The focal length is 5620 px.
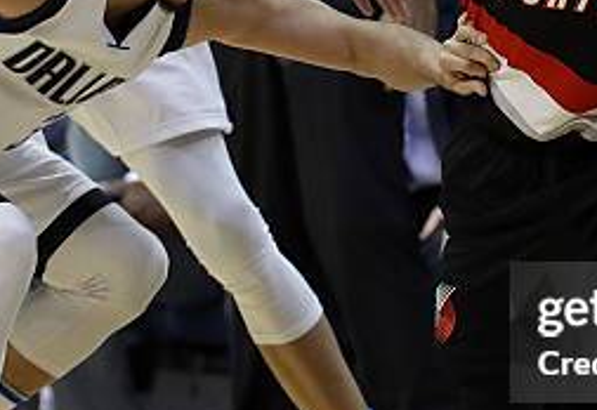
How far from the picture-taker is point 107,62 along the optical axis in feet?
39.2

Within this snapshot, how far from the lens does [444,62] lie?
452 inches

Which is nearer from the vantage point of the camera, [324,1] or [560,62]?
[560,62]

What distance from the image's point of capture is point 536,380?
13.0 meters

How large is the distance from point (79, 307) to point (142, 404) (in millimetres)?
4980

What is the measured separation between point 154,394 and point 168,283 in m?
0.88

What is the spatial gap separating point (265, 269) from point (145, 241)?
1.28ft

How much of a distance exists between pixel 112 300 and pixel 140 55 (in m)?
0.79

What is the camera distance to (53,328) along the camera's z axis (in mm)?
12668

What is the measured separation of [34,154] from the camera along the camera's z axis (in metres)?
12.8

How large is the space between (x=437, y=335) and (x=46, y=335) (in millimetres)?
988

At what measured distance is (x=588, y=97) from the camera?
38.3 feet

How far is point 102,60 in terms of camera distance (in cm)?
1192

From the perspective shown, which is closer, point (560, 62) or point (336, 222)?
point (560, 62)

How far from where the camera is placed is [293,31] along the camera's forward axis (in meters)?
12.2

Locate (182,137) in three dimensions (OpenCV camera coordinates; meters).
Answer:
(-0.26, -0.15, 12.80)

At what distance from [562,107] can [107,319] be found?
142 centimetres

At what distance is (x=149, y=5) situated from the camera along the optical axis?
38.9 feet

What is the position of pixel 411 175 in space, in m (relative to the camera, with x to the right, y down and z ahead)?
(0.32, -0.08, 15.87)

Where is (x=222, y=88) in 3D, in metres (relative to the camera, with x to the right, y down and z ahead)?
(-0.19, -0.30, 14.43)
